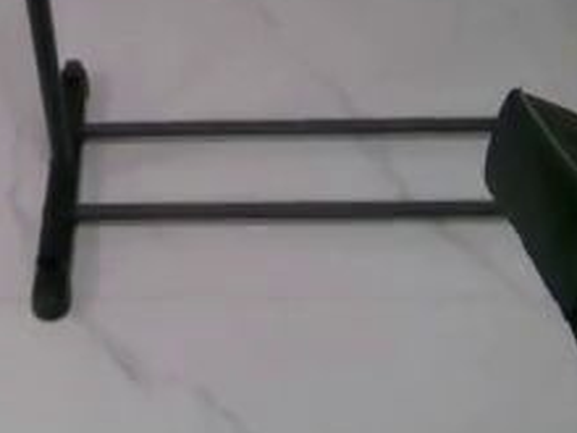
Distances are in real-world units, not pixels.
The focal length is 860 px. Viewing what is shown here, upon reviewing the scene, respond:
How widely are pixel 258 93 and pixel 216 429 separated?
1.668 ft

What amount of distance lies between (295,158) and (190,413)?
1.246 feet

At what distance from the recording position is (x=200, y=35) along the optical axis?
1.268m

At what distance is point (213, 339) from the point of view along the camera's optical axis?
919 millimetres

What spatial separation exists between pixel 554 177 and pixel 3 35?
1169 mm

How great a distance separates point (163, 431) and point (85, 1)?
0.744 meters

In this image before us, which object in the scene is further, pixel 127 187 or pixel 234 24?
pixel 234 24

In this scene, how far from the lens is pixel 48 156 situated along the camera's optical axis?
995 mm

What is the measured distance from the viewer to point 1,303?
3.009ft

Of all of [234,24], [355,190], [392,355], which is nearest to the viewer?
[392,355]

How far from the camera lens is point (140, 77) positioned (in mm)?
1193

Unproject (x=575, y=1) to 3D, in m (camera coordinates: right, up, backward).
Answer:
(0.427, 0.331, -1.394)

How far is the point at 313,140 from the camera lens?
113.2cm

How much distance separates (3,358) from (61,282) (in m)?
0.102

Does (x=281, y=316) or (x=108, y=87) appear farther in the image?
(x=108, y=87)

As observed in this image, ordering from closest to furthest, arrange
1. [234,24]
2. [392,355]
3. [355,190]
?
1. [392,355]
2. [355,190]
3. [234,24]

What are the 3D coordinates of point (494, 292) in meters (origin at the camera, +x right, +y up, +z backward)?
(0.215, -0.080, -1.001)

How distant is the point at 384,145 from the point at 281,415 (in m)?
0.410

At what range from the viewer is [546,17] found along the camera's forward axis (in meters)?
1.361

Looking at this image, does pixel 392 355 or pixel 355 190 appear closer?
pixel 392 355

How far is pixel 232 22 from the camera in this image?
129.4 cm

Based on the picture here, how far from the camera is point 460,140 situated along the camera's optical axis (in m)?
1.154

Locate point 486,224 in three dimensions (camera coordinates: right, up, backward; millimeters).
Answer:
(221, -6, -1060)
